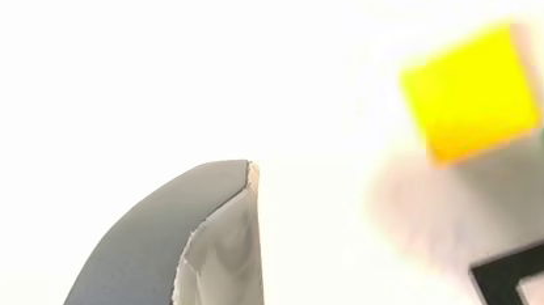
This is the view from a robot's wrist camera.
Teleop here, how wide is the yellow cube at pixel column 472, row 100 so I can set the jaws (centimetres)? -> I'd estimate 4.3 cm.
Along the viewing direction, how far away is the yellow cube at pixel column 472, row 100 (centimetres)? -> About 19.5 cm from the camera.
